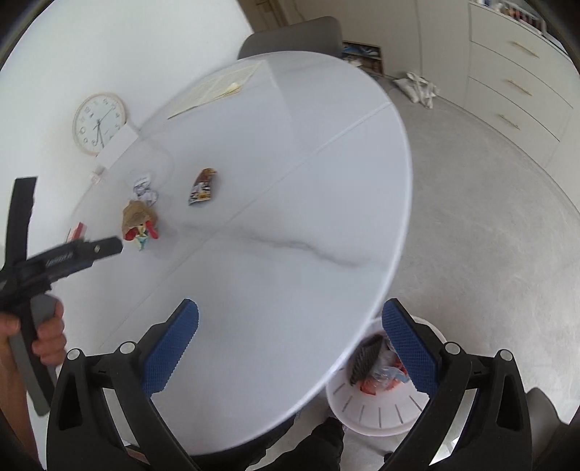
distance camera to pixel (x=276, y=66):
51 centimeters
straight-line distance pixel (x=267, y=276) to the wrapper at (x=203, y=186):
18 centimeters
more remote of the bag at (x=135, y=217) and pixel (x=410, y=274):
pixel (x=410, y=274)
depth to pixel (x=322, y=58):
46 centimeters
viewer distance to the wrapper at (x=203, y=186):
32 centimeters
